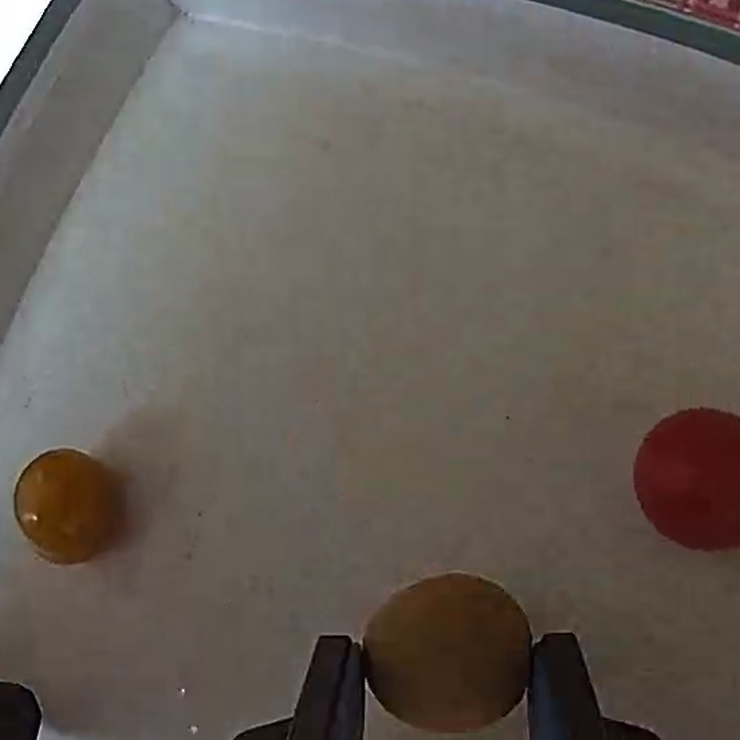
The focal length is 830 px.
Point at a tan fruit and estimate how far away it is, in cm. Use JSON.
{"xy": [449, 638], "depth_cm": 11.6}
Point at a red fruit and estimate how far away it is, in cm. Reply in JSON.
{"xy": [703, 468], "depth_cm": 11.6}
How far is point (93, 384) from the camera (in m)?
0.173
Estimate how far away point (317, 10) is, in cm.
15.6
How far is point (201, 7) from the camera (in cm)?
17.6
